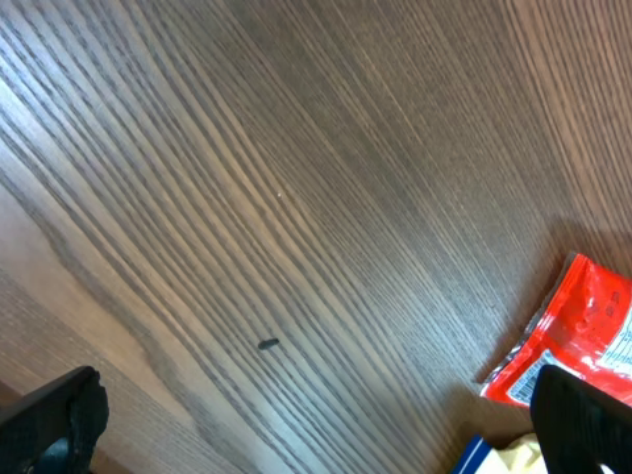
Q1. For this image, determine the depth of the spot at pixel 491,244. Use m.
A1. About 0.229 m.

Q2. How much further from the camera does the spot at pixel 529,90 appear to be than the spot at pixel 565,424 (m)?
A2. About 0.113 m.

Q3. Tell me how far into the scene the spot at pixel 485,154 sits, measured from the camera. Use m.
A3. About 0.208 m.

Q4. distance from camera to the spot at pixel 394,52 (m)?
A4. About 0.186 m.

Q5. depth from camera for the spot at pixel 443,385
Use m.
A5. About 0.272 m.

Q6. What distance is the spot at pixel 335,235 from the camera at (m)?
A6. About 0.223 m.

